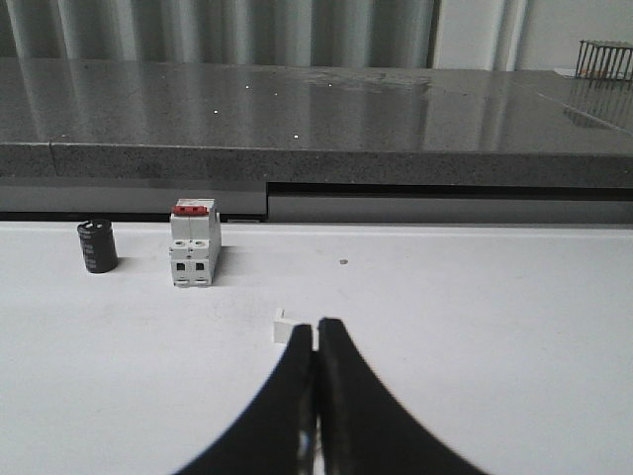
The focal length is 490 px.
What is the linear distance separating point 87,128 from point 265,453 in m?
0.593

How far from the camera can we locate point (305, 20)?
38.93 inches

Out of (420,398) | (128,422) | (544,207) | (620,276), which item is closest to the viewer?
(128,422)

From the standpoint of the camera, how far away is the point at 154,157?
0.535 meters

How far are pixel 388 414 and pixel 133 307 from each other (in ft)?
1.310

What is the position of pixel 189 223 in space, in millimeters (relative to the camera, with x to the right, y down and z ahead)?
(-114, -3, 450)

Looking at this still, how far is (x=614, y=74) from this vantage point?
3.433ft

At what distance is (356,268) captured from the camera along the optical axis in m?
0.504

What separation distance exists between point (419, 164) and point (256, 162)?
0.182 m

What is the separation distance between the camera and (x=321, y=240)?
554 mm

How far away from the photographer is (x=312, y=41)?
1.008 meters

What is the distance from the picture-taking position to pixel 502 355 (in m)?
0.391

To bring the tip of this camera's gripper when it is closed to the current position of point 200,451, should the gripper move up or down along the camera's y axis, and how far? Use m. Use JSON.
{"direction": "down", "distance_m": 0.107}

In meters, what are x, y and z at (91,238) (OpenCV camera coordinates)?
(-0.209, 0.012, 0.461)

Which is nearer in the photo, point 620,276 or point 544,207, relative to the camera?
point 620,276

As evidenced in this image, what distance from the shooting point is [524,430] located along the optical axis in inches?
12.77

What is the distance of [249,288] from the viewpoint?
0.464 meters

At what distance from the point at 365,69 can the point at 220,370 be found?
2.685 feet

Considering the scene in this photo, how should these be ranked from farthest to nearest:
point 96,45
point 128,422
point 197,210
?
1. point 96,45
2. point 197,210
3. point 128,422

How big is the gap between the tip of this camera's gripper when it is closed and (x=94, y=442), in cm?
25.7

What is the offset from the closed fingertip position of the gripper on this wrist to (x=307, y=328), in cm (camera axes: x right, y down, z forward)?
(-0.4, -1.0, -1.0)

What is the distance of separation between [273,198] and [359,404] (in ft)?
1.694

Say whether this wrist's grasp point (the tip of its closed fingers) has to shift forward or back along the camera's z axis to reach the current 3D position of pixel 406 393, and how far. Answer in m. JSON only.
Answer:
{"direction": "forward", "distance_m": 0.234}

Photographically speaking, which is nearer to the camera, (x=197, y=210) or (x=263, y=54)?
(x=197, y=210)

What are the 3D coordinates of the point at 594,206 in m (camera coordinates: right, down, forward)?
(0.343, -0.024, 0.599)

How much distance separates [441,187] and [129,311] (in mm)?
377
